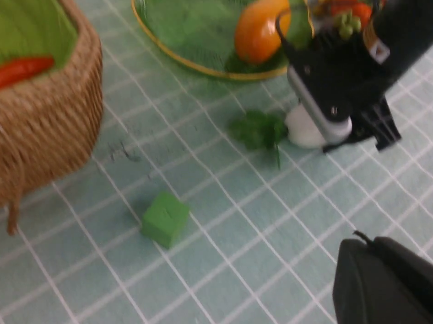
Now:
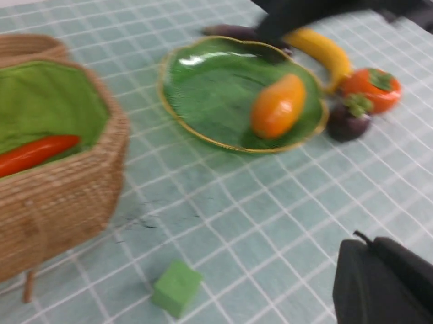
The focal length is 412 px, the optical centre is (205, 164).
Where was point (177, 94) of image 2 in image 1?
[154, 14]
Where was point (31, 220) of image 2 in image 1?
[7, 147]
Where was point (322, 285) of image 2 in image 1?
[310, 216]
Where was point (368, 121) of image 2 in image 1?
hidden
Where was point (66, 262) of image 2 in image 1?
[51, 195]
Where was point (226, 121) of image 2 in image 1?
[211, 47]
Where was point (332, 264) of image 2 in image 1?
[321, 196]
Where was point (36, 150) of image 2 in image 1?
[5, 75]
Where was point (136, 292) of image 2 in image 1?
[124, 223]
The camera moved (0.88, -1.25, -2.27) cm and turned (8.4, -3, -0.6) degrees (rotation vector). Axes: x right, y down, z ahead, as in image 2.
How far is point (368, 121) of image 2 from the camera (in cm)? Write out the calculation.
Match in image 1: hidden, so can't triangulate
Estimated depth ≈ 59.0 cm
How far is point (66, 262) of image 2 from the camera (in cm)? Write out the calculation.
Match in image 1: (51, 195)
Lens distortion: small
Corrected for the turn = (51, 195) rotated by (-8.4, 3, 0.6) degrees = (72, 254)
Disparity in y = 254 - 262 = -8 px, too small to triangulate
Estimated depth ≈ 42.2 cm
